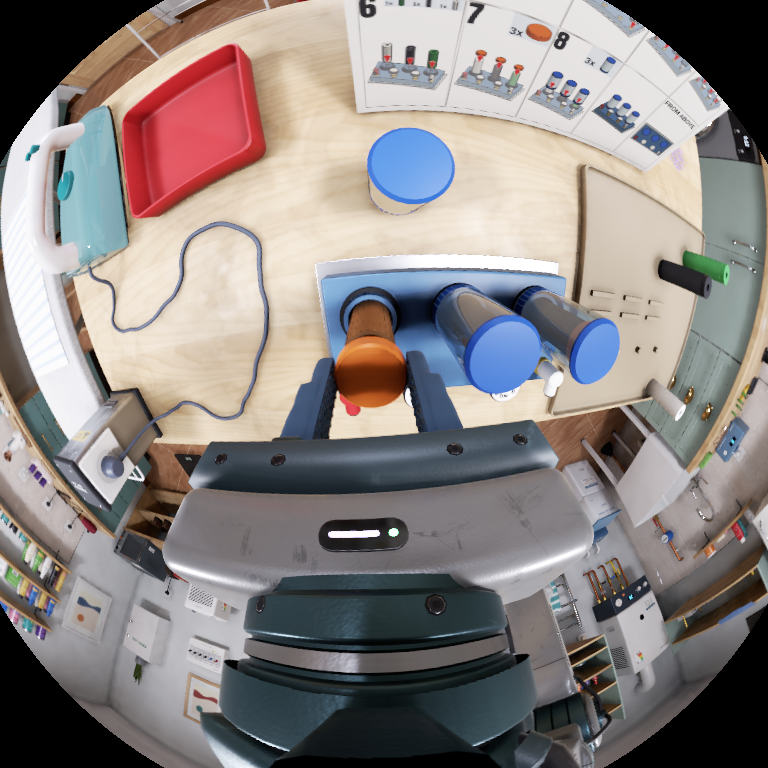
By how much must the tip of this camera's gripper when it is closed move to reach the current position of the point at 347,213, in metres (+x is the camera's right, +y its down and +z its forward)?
(-0.029, -0.165, 0.069)

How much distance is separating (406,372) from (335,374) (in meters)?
0.040

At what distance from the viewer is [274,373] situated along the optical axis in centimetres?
32.6

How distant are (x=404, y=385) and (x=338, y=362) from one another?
40 millimetres

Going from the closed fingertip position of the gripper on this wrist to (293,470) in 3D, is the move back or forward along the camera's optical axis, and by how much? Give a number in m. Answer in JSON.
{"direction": "back", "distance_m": 0.096}

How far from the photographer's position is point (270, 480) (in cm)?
6.4

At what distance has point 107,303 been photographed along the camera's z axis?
24.2cm

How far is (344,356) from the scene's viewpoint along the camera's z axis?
144 mm

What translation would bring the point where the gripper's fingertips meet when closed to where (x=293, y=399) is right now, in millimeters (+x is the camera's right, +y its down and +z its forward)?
(-115, 31, 184)

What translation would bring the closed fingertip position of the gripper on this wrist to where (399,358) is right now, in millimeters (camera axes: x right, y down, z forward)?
(16, -4, -18)

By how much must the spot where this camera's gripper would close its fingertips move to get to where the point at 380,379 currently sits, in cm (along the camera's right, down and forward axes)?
(0.6, 0.7, -1.2)

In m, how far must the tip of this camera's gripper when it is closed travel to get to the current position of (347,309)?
0.097

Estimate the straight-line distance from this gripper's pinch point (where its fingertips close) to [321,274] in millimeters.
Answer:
156

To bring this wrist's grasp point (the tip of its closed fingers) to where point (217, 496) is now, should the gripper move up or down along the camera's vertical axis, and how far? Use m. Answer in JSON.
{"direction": "down", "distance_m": 0.040}

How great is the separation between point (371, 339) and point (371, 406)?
4.1 cm

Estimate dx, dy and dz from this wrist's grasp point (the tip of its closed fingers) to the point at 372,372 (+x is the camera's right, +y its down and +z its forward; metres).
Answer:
(0.001, 0.003, -0.014)

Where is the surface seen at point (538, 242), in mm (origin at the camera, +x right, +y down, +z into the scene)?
(183, -167, 248)

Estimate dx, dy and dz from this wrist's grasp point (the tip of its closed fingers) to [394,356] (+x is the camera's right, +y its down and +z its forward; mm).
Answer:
(14, -5, -19)

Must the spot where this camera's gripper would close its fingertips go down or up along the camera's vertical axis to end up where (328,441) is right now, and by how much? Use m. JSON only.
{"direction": "down", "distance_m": 0.027}

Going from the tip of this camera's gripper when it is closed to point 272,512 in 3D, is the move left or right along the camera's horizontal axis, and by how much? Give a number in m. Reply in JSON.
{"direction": "left", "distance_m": 0.019}
